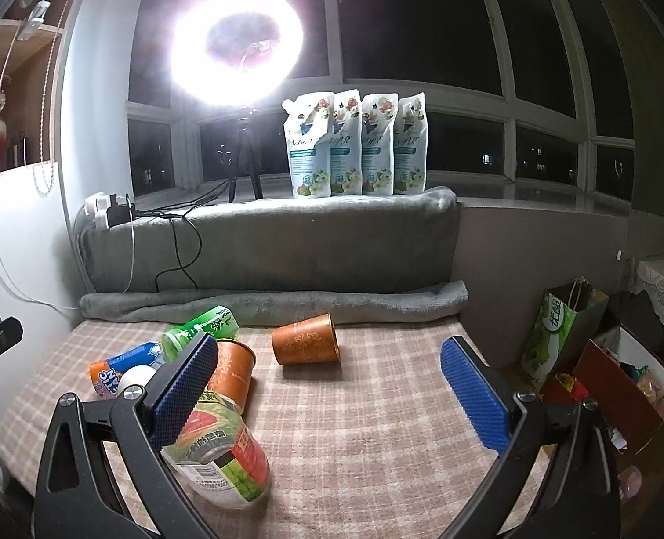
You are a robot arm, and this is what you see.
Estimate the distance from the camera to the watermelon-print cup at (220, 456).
14.7 centimeters
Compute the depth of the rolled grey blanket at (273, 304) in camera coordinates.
44.7 centimeters
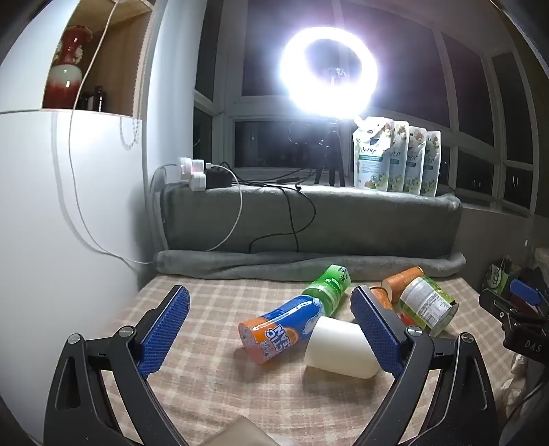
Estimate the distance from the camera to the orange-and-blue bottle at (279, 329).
25.2 centimeters
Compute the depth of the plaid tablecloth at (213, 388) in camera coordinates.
20.3 centimeters
